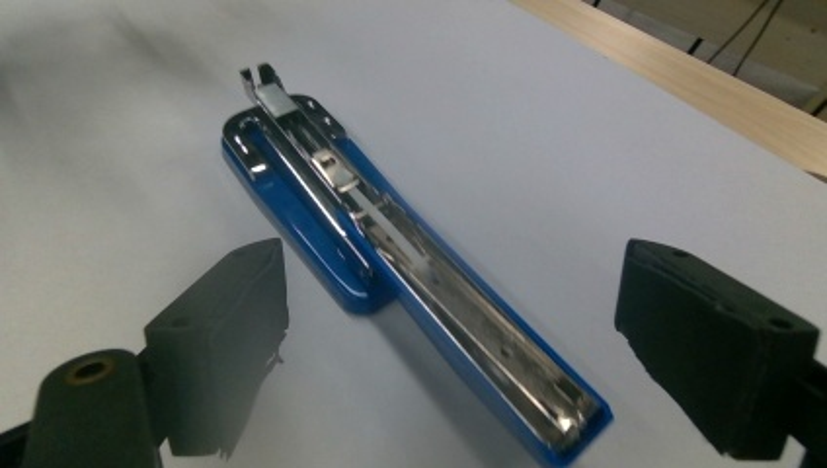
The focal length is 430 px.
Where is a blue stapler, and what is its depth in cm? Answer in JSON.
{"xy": [381, 260], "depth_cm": 15.5}
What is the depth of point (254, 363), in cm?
8.0
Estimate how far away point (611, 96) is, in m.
0.27
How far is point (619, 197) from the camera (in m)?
0.22
